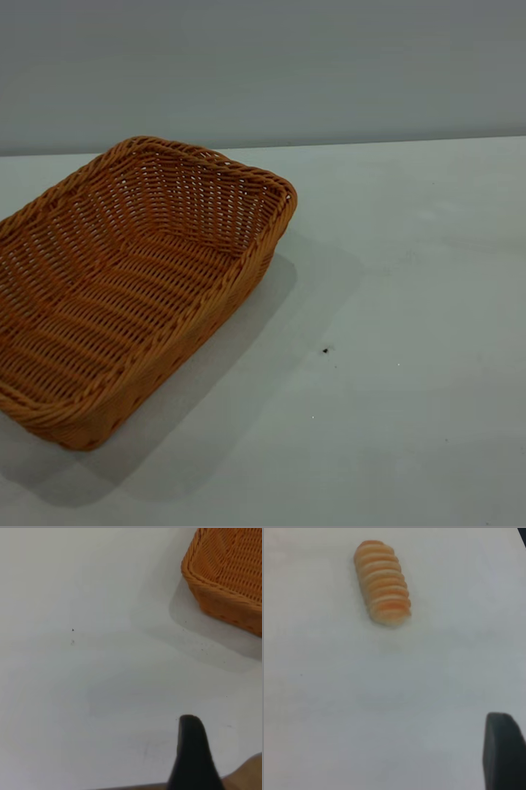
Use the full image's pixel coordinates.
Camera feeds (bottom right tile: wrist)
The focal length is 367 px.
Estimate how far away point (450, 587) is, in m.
0.56
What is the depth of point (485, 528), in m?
0.62
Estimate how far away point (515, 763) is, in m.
0.09
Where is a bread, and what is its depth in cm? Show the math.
Position in the image: (381, 583)
Opposite edges: (360, 589), (403, 576)
Span in pixels = √((403 - 360)² + (589 - 576)²) = 45 px
Actual span ≈ 6.4 cm
Distance from the camera = focal length × actual span / span in pixels = 367 × 6.4 / 45 = 52.2 cm
